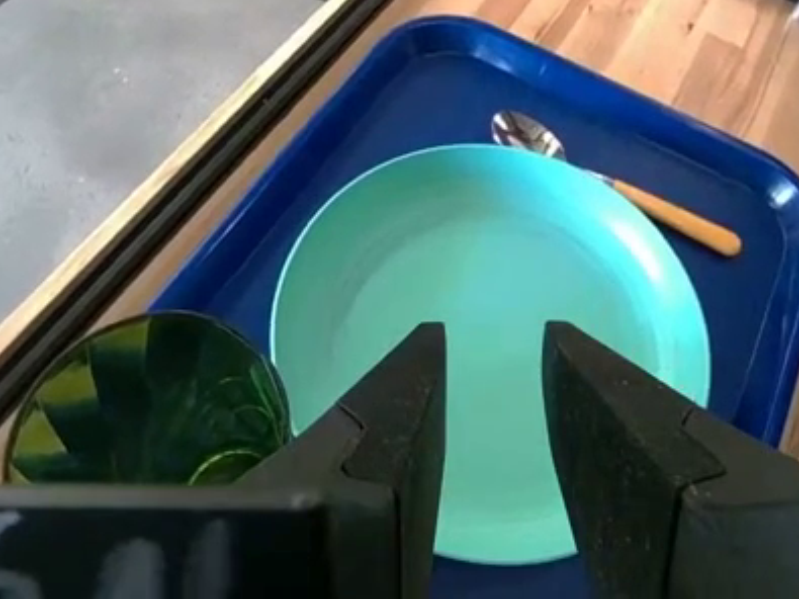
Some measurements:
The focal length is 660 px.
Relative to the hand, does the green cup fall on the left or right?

Left.

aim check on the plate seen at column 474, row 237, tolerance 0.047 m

No.

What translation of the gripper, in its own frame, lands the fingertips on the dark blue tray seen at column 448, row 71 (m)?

Left by 0.007 m, up by 0.004 m and forward by 0.440 m.

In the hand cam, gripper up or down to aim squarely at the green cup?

Down.

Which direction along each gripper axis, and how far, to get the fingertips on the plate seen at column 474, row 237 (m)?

Right by 0.010 m, down by 0.092 m and forward by 0.316 m.

